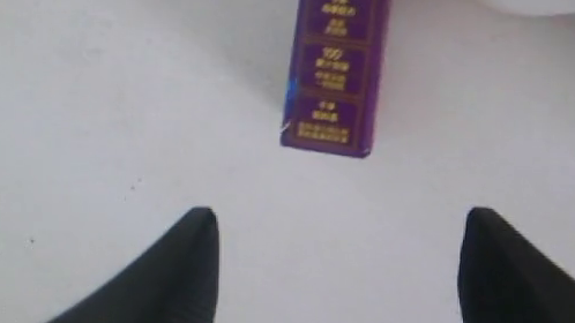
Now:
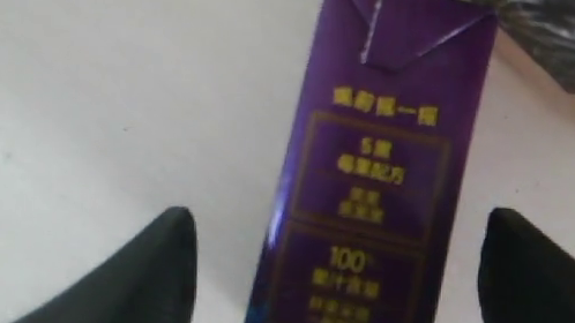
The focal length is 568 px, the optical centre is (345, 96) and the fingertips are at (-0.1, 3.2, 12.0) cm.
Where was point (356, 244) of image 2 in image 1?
[335, 46]
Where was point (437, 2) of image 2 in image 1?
out of view
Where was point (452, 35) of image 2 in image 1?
out of view
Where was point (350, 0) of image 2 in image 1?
out of view
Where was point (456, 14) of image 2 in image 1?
out of view
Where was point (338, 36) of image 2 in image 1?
out of view
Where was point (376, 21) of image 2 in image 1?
out of view
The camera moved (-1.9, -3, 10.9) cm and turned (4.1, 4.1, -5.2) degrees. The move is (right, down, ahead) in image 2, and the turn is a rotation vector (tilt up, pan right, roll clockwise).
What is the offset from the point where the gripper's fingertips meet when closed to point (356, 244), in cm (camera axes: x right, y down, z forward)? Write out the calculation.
Same point in image 1: (335, 46)
Lens distortion: small
With the camera's turn undone = (335, 46) rotated by (-4.1, -4.1, 5.2) degrees = (297, 84)
Parallax in y = 84 - 244 = -160 px
Pixels from centre = 84 - 96 = -12 px
Depth = (focal length * move down - pixels from centre * move ahead) / parallax = (568 * (-3) - (-12) * 10.9) / (-160) = (-1704 - (-130.8)) / (-160) = -1573.2 / (-160) = 9.8 cm
Right of the camera = (x - centre x) * depth / focal length = (356 - 345) * 9.8 / 568 = 0.2 cm
Down from the camera = (y - centre y) * depth / focal length = (244 - 96) * 9.8 / 568 = 2.6 cm
From the fingertips = (right, down, depth) - fingertips = (0.2, 2.6, 9.8) - (-0.1, 3.2, 12.0) = (0.3, -0.6, -2.2) cm
If I closed now, would that point be between the fingertips? maybe
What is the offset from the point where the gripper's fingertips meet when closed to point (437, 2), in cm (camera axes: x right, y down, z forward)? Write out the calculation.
Same point in image 1: out of view, so can't triangulate
Depth ≈ 10.1 cm
Right of the camera = (x - centre x) * depth / focal length = (437 - 345) * 10.1 / 568 = 1.6 cm
Down from the camera = (y - centre y) * depth / focal length = (2 - 96) * 10.1 / 568 = -1.7 cm
From the fingertips = (right, down, depth) - fingertips = (1.6, -1.7, 10.1) - (-0.1, 3.2, 12.0) = (1.7, -4.9, -1.9) cm
If I closed now, would that point be between the fingertips? no
